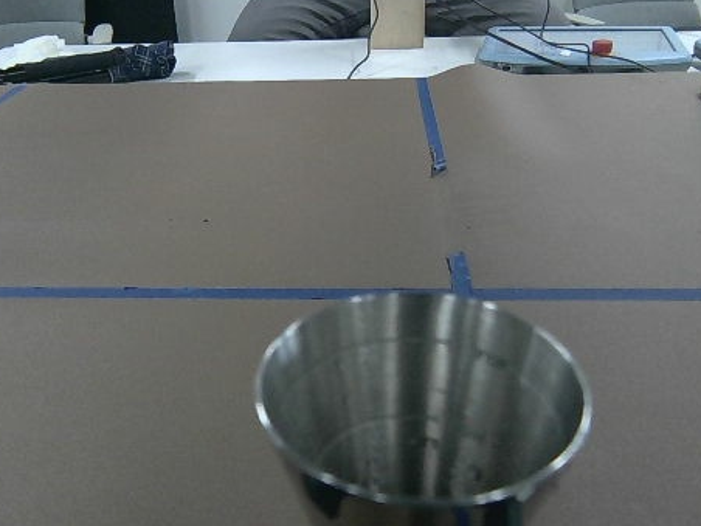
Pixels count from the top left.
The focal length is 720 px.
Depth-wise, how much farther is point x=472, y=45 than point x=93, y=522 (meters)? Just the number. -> 1.046
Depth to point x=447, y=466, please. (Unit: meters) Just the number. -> 0.167
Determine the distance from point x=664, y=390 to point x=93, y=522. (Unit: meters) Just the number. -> 0.215
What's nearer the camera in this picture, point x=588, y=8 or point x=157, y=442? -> point x=157, y=442
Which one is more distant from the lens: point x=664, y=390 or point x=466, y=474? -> point x=664, y=390
